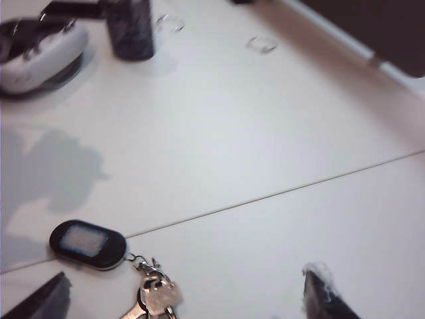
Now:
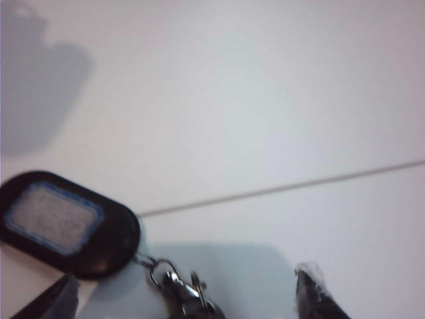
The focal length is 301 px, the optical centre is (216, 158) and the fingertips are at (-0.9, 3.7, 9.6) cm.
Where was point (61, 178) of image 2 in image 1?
[84, 222]
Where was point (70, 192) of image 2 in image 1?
[90, 228]
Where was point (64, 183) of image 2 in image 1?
[86, 224]
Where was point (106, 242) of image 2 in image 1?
[110, 249]
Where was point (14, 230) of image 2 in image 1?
[65, 248]
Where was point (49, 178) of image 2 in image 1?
[79, 222]
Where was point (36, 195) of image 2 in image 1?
[74, 231]
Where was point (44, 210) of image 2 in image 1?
[78, 237]
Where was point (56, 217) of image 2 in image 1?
[84, 240]
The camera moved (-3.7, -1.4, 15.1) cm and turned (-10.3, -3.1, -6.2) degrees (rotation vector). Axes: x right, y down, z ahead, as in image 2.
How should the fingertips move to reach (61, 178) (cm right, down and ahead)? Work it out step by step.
In image 1: (84, 222)
Lens distortion: small
Without the rotation = (84, 222) rotated by (10.3, 3.1, 6.2) degrees = (102, 153)
Shift in x = 102 - 61 = 41 px
Pixels from centre = 102 - 216 = -114 px
Depth = (focal length · move right - pixels from centre · move ahead) / shift = (301 · (-3.7) - (-114) · 15.1) / 41 = (-1113.7 - (-1721.4)) / 41 = 607.7 / 41 = 14.8 cm
Right of the camera = (x - centre x) · depth / focal length = (61 - 216) · 14.8 / 301 = -7.6 cm
Down from the camera = (y - centre y) · depth / focal length = (178 - 158) · 14.8 / 301 = 1.0 cm
From the fingertips = (right, down, depth) - fingertips = (-7.6, 1.0, 14.8) - (-0.9, 3.7, 9.6) = (-6.7, -2.7, 5.2) cm
Is that point where the fingertips would close? no
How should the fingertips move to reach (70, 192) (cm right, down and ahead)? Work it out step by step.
In image 1: (90, 228)
Lens distortion: small, but the parallax is too slight for a reliable depth
Depth ≈ 13.4 cm
Right of the camera = (x - centre x) · depth / focal length = (70 - 216) · 13.4 / 301 = -6.5 cm
Down from the camera = (y - centre y) · depth / focal length = (192 - 158) · 13.4 / 301 = 1.5 cm
From the fingertips = (right, down, depth) - fingertips = (-6.5, 1.5, 13.4) - (-0.9, 3.7, 9.6) = (-5.6, -2.2, 3.8) cm
Is that point where the fingertips would close? no
